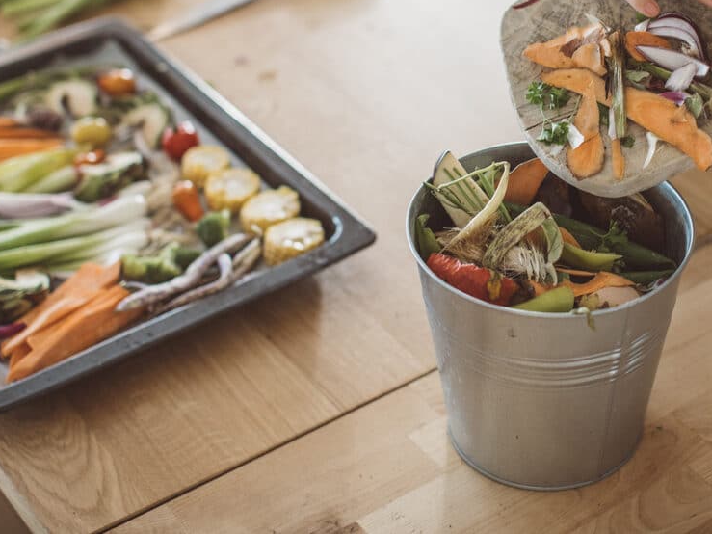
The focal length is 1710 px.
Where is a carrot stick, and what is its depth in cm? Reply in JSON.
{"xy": [75, 333], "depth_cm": 115.0}
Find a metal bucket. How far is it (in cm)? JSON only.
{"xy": [550, 365], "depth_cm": 98.4}
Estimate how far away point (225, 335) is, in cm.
118.5
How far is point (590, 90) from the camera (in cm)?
105.2
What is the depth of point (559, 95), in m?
1.059
